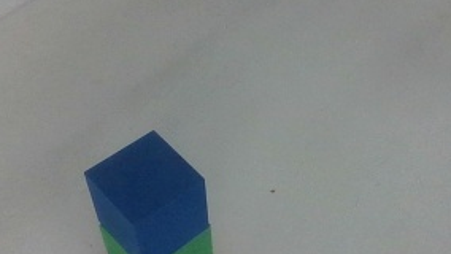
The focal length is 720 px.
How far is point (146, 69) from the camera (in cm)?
67.3
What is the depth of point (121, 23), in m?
0.710
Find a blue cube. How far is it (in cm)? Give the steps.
Position in the image: (146, 188)
Opposite edges: (118, 152), (183, 245)
Size in the image = sqrt((183 - 118)^2 + (245 - 152)^2) = 113 px
Real size ≈ 6.9 cm
Distance from the camera = focal length * real size / size in the image = 720 * 6.9 / 113 = 44.0 cm
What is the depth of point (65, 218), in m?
0.577
